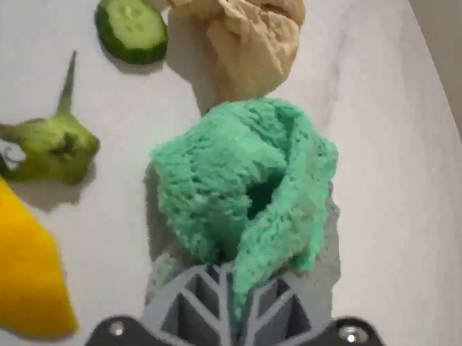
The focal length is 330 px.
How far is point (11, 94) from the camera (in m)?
0.085
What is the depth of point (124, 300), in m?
0.094
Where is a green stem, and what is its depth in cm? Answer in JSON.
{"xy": [53, 150], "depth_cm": 8.1}
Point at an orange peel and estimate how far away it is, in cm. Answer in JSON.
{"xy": [4, 260], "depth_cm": 6.9}
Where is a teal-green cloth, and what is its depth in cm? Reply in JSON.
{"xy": [233, 180], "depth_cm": 10.0}
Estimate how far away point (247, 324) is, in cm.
7.6
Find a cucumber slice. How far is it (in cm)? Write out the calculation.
Location: (131, 27)
Endpoints: (96, 28), (167, 28)
Size in pixels = 167 − 96 = 71 px
Actual size ≈ 2.6 cm
Distance = focal length × actual size / size in pixels = 330 × 2.6 / 71 = 12.1 cm
